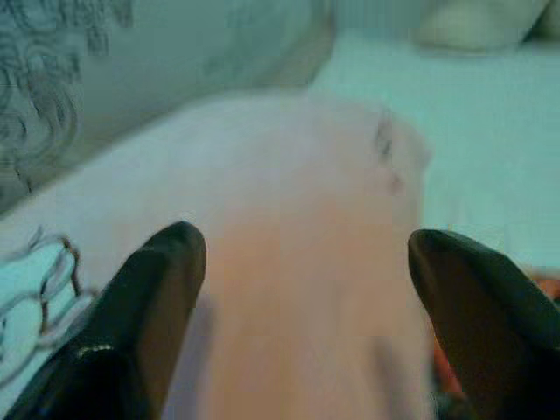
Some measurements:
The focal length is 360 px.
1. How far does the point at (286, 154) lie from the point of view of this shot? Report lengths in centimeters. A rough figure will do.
I'd say 23 centimeters.
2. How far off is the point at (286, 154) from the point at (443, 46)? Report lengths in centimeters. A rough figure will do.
It comes to 83 centimeters.
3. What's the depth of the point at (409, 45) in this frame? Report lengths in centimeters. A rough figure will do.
Approximately 94 centimeters.
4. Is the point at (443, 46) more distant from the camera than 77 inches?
No
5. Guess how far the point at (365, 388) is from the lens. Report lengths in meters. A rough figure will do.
It's roughly 0.14 meters from the lens.
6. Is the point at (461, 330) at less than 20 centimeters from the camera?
Yes
